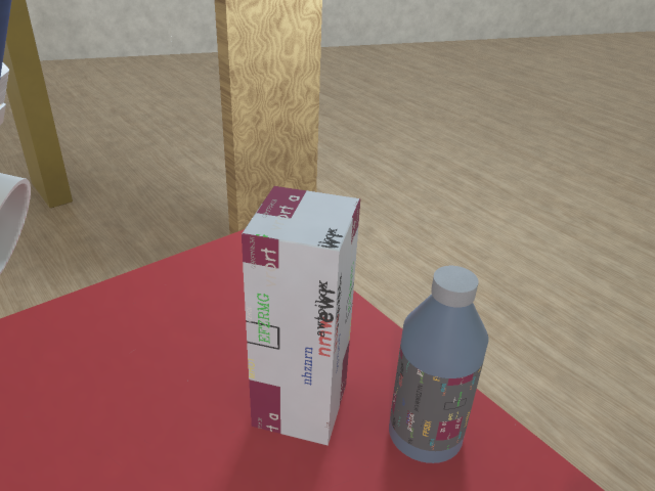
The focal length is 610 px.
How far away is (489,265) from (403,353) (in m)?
1.49

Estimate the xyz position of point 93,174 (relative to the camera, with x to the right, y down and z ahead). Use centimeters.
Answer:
(-89.2, -27.1, 226.3)

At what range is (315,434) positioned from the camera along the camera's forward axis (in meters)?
0.49

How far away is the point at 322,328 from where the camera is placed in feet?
1.39

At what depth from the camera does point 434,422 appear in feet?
1.51

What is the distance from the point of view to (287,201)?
432mm

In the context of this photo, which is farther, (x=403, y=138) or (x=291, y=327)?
(x=403, y=138)

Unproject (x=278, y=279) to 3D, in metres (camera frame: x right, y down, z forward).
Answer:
(-0.033, 0.023, 0.410)

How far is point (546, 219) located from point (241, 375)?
5.796 feet

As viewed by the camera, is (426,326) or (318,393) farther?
(318,393)

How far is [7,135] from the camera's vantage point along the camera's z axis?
2523 millimetres

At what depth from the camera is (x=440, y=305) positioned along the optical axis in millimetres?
422

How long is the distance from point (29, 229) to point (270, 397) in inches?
68.60

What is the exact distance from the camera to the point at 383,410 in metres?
0.53

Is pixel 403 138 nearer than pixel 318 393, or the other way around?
pixel 318 393

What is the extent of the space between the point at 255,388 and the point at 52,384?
199mm

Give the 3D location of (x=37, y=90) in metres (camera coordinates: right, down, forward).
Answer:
(-0.904, -0.484, 1.840)

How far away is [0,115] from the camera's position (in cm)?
36.1

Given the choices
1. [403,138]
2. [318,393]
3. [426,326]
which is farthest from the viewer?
[403,138]

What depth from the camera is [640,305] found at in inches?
68.55

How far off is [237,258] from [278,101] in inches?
36.56

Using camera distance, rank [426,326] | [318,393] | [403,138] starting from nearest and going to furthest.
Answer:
[426,326] → [318,393] → [403,138]

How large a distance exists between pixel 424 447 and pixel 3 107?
383 mm
